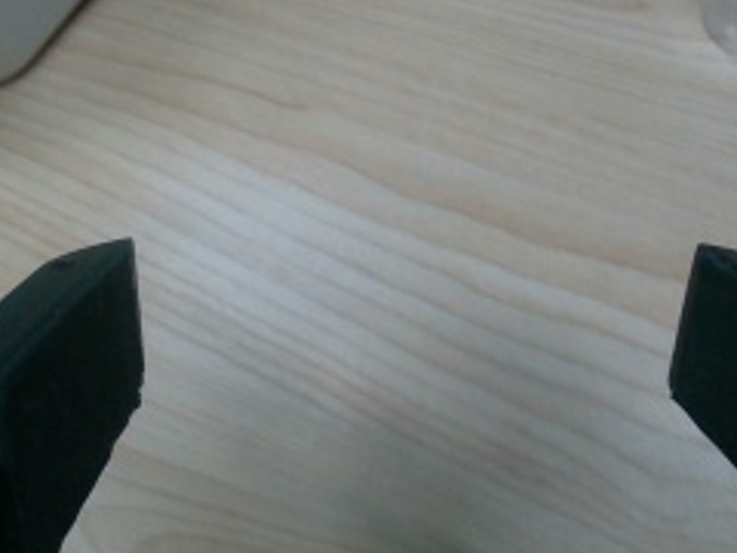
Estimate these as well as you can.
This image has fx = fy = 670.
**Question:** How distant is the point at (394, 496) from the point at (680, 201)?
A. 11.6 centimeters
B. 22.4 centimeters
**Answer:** A. 11.6 centimeters

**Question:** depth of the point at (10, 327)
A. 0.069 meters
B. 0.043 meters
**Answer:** A. 0.069 meters

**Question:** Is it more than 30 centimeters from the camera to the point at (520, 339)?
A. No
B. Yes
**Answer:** A. No

